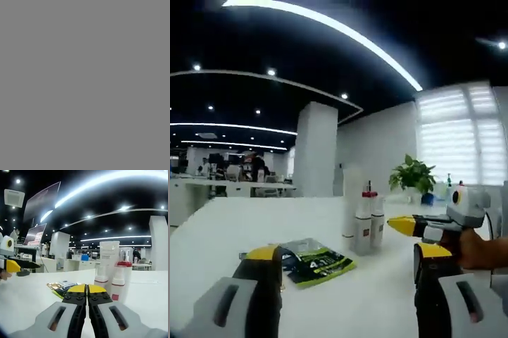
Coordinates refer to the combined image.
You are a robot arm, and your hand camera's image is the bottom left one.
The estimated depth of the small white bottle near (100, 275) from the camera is 16.5 centimeters.
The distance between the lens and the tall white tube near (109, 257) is 19.0 centimeters.
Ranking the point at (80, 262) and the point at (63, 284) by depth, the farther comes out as the point at (80, 262).
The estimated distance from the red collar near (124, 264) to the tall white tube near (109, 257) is 4.7 centimeters.
